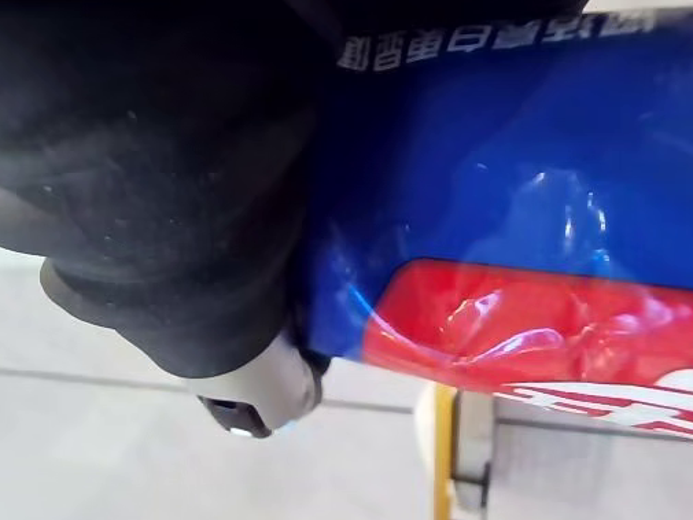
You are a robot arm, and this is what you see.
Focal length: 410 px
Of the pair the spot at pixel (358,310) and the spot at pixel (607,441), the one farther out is the spot at pixel (607,441).
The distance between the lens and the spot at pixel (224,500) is 61.4 cm.
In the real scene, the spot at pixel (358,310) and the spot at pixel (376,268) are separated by 1.0 cm, point to point.
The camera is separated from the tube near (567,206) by 6.7 cm.
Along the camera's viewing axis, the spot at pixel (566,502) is 48.8 cm out.
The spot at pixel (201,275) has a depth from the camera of 6.4 cm.
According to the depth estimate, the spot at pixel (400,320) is 8.2 cm from the camera.
